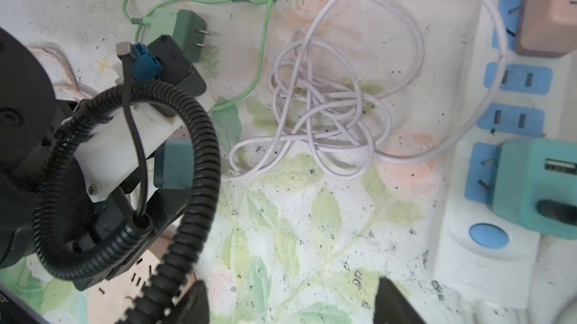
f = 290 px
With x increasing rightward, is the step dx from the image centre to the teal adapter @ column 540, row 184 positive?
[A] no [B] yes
[B] yes
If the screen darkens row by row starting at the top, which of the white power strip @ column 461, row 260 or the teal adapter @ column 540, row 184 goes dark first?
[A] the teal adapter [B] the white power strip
[A] the teal adapter
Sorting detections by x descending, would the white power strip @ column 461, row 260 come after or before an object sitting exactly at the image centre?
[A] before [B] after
[A] before
